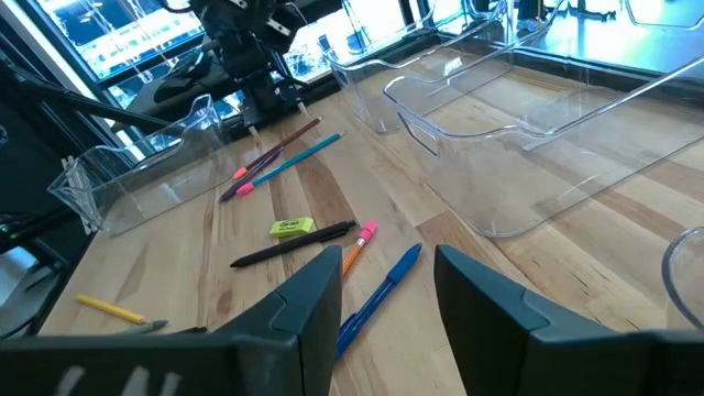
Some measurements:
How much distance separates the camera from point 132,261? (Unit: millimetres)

479 mm

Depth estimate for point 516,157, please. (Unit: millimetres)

237 mm

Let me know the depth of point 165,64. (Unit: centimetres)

292.6 cm

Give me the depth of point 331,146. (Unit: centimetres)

53.1 cm

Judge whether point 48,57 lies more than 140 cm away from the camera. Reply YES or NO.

YES

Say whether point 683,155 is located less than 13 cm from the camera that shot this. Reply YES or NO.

NO

